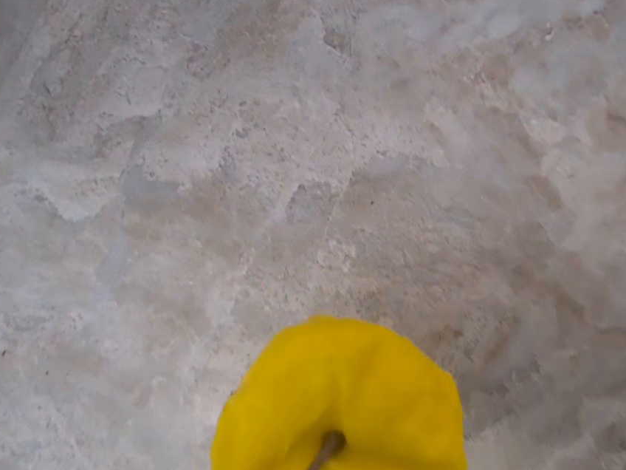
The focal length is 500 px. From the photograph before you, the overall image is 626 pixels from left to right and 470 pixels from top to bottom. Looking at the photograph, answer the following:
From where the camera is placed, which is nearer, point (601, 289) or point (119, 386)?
point (601, 289)

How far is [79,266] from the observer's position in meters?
0.222

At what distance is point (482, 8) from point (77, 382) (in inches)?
8.23

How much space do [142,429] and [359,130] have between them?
135mm

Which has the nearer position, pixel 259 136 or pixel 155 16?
pixel 259 136

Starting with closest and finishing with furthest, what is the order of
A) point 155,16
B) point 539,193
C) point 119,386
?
1. point 539,193
2. point 119,386
3. point 155,16

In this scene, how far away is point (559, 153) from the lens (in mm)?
178

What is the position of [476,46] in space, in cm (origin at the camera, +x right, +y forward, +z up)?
(6.5, 20.0, 6.8)

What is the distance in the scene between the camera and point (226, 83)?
227mm

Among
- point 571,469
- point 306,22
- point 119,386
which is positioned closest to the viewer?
point 571,469

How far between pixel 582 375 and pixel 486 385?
0.034m

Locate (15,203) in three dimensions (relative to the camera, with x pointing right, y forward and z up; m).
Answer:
(-0.120, 0.239, 0.009)

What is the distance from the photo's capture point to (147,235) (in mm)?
217

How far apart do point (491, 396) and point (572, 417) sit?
2.8 centimetres

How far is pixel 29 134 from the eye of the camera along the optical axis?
0.810 ft

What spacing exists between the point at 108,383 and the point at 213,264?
0.193 feet

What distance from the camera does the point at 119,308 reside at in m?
0.211

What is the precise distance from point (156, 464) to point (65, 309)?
7.0 centimetres

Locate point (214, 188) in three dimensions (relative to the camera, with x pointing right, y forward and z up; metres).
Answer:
(-0.037, 0.215, 0.015)

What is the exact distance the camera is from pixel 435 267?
0.179 meters

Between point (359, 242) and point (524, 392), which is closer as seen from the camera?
point (524, 392)

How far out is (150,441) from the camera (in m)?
0.192

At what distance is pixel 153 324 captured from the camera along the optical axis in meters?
0.205
